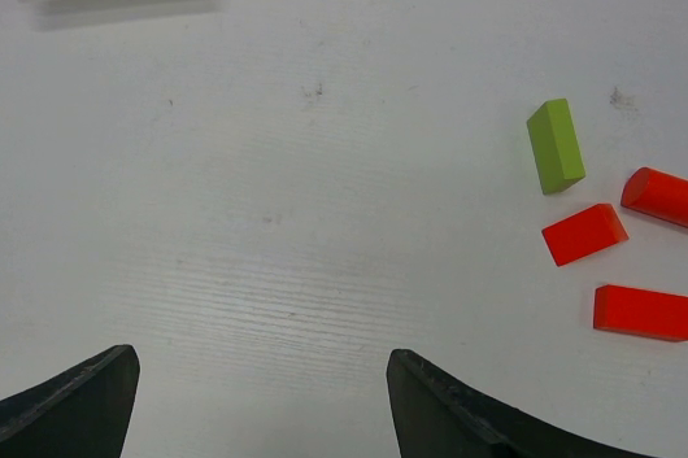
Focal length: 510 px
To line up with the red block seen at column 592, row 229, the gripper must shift right.
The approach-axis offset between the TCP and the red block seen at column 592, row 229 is 5.4 inches.
